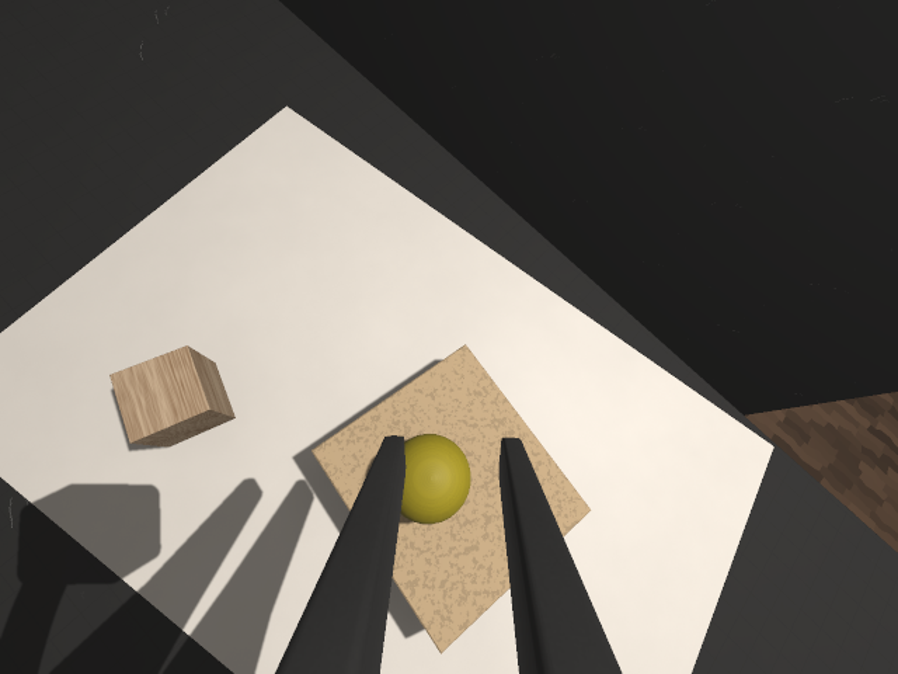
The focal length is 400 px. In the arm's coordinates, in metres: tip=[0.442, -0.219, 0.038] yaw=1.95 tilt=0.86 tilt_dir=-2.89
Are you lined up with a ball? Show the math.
Ball: at (434, 479)
Where the gripper would land if it went straight down: (423, 460)
Gap right in the picture: about 0.005 m
Gap up in the picture: about -0.007 m
Picture right, in the arm's axes = (cos(yaw), sin(yaw)) = (cos(1.95), sin(1.95)) = (-0.370, 0.929)
Picture up, in the arm's axes = (-sin(yaw), cos(yaw)) = (-0.929, -0.370)
Move = gap right * picture right + gap up * picture up = 0.005 * (-0.370, 0.929) + (-0.007) * (-0.929, -0.370) = (0.005, 0.007) m
Goal = tip + move = (0.442, -0.219) + (0.005, 0.007) = (0.447, -0.212) m
Distance to move = sqrt(0.005^2 + 0.007^2) = 0.009 m
Lined up (within 0.02 m)? 0.009 < 0.02, so yes
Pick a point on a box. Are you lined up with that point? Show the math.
Box: at (472, 541)
Where the gripper would land if it went straight down: (423, 460)
Gap right in the picture: about 0.031 m
Gap up in the picture: about -0.039 m
Picture right, in the arm's axes = (cos(yaw), sin(yaw)) = (cos(1.95), sin(1.95)) = (-0.370, 0.929)
Picture up, in the arm's axes = (-sin(yaw), cos(yaw)) = (-0.929, -0.370)
Move = gap right * picture right + gap up * picture up = 0.031 * (-0.370, 0.929) + (-0.039) * (-0.929, -0.370) = (0.025, 0.043) m
Goal = tip + move = (0.442, -0.219) + (0.025, 0.043) = (0.467, -0.176) m
Distance to move = sqrt(0.025^2 + 0.043^2) = 0.050 m
Lined up (within 0.02 m)? 0.050 >= 0.02, so no
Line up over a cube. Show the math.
Cube: at (171, 398)
Where the gripper would land if it went straight down: (423, 460)
Gap right in the picture: about -0.134 m
Gap up in the picture: about 0.031 m
Picture right, in the arm's axes = (cos(yaw), sin(yaw)) = (cos(1.95), sin(1.95)) = (-0.370, 0.929)
Picture up, in the arm's axes = (-sin(yaw), cos(yaw)) = (-0.929, -0.370)
Move = gap right * picture right + gap up * picture up = -0.134 * (-0.370, 0.929) + 0.031 * (-0.929, -0.370) = (0.021, -0.136) m
Goal = tip + move = (0.442, -0.219) + (0.021, -0.136) = (0.463, -0.355) m
Distance to move = sqrt(0.021^2 + (-0.136)^2) = 0.138 m
Lined up before moving (within 0.02 m)? 0.138 >= 0.02, so no
